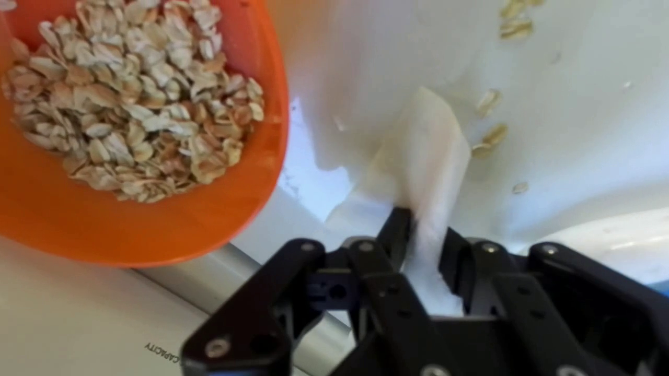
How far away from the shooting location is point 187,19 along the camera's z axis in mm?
130

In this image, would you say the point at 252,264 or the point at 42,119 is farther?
the point at 252,264

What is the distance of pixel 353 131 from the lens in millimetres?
147

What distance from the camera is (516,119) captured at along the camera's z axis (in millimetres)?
142

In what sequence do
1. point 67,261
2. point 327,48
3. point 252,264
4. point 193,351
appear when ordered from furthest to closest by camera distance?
point 252,264
point 67,261
point 327,48
point 193,351

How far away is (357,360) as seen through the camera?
0.273 ft

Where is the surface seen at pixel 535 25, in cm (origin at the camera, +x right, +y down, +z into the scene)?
(6.4, -5.3, 12.3)

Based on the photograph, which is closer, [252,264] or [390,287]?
[390,287]

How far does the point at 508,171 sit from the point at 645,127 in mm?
49

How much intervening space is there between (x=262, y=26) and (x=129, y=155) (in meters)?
0.077

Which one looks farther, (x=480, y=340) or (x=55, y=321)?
(x=55, y=321)

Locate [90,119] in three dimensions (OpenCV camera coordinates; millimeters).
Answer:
(-94, -27, 147)

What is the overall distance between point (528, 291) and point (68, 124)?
6.57 inches

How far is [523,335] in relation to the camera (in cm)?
7.9

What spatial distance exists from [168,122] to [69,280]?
77mm

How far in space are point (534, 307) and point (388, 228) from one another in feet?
0.198

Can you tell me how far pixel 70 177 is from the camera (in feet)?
0.512

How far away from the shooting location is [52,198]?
155mm

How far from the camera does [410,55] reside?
0.129m

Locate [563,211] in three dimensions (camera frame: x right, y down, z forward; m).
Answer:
(0.098, 0.010, 0.166)

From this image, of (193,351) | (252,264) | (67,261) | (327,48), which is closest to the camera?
(193,351)

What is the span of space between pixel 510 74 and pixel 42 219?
0.184 metres

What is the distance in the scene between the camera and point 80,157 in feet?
0.512
